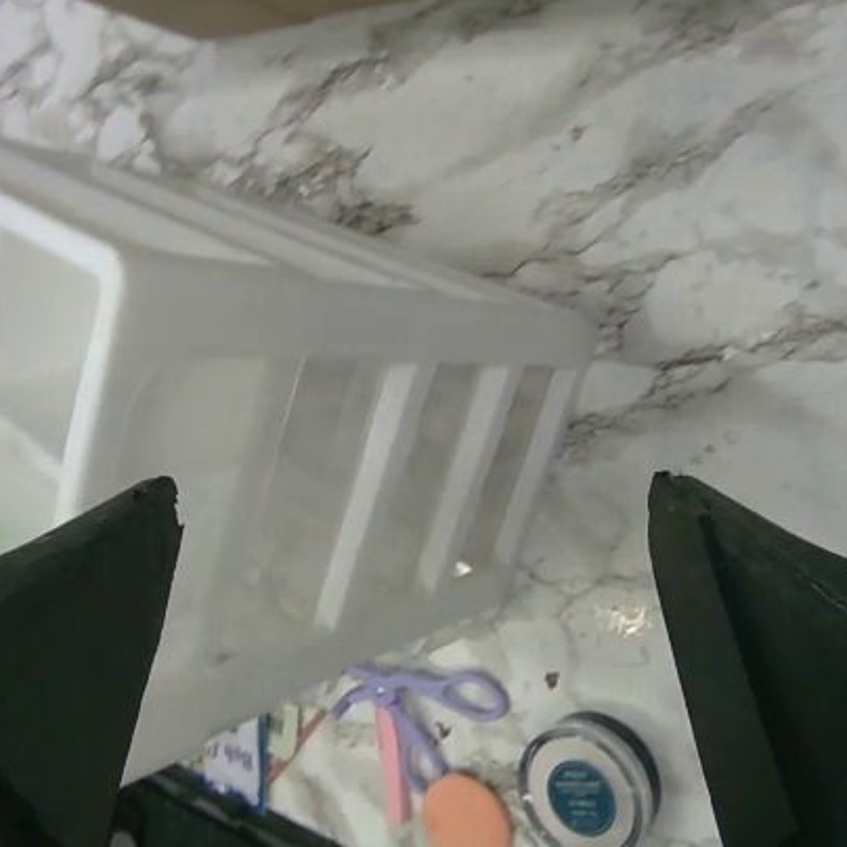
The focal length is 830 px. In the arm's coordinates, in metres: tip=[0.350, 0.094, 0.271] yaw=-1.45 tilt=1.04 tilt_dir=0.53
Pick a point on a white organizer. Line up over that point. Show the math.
White organizer: at (365, 445)
Where the gripper would land: (769, 445)
Gap right in the picture ≈ -0.104 m
Gap up in the picture ≈ 0.004 m
Picture right, in the arm's axes = (cos(yaw), sin(yaw)) = (cos(-1.45), sin(-1.45)) = (0.121, -0.993)
Picture up, in the arm's axes = (-sin(yaw), cos(yaw)) = (0.993, 0.121)
Move = gap right · picture right + gap up · picture up = -0.104 · (0.121, -0.993) + 0.004 · (0.993, 0.121) = (-0.009, 0.104) m
Target = tip + move = (0.350, 0.094) + (-0.009, 0.104) = (0.341, 0.198) m
Length of the move = √((-0.009)² + 0.104²) = 0.104 m
Lined up to begin with (within 0.02 m)? 0.104 ≥ 0.02, so no
